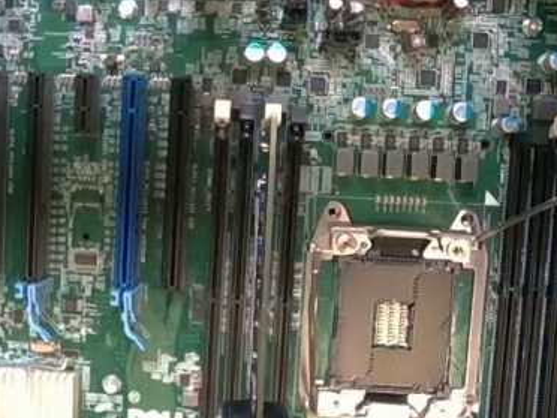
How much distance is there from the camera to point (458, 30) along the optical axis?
0.258m

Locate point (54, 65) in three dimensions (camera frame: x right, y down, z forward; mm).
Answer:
(-98, -63, 248)

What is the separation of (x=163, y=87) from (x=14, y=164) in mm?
75

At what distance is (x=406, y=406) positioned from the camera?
0.263 meters

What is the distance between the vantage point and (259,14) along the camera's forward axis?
252 mm

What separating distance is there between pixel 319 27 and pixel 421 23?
43 millimetres

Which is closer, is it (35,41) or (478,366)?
(35,41)

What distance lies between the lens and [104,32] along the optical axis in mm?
248

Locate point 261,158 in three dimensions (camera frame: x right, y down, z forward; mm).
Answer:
(-8, -22, 254)

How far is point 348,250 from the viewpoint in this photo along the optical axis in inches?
10.14

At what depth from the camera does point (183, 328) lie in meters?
0.260

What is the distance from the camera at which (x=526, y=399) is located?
267 millimetres

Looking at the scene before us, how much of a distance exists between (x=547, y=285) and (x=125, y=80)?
0.201 m

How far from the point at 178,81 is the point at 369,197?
0.095 metres

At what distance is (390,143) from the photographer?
0.259m

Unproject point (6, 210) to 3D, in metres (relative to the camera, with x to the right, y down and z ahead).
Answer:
(-0.121, 0.001, 0.250)

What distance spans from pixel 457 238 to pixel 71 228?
0.550ft

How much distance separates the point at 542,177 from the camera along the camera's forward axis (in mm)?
260

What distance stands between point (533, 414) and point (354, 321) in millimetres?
89

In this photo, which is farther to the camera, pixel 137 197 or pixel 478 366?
pixel 478 366
